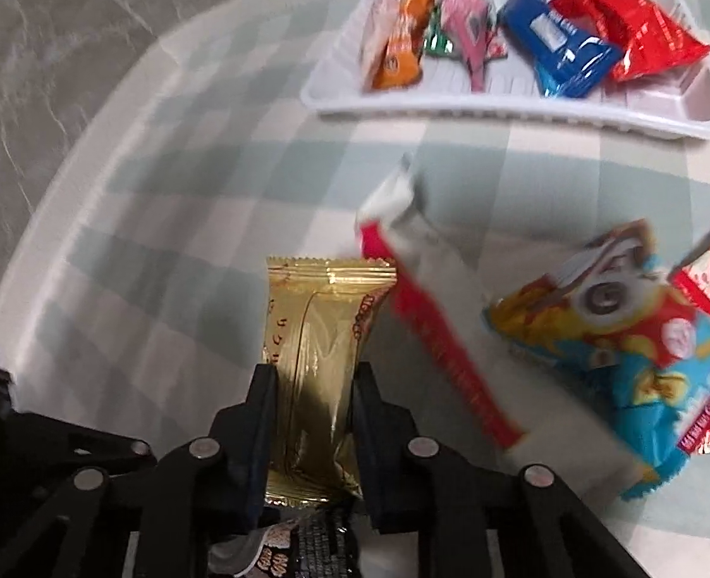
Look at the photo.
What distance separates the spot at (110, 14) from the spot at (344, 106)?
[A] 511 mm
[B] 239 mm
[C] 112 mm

[A]

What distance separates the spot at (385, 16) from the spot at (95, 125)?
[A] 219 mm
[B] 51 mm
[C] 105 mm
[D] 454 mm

[D]

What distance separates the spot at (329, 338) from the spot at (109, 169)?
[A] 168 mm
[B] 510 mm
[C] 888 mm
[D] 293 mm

[B]

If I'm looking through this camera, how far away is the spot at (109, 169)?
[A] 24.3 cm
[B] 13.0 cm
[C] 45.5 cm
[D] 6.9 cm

[C]

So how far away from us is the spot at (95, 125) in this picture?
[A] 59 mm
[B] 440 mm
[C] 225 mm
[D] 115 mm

[B]

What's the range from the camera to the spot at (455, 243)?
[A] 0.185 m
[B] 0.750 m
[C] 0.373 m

[A]

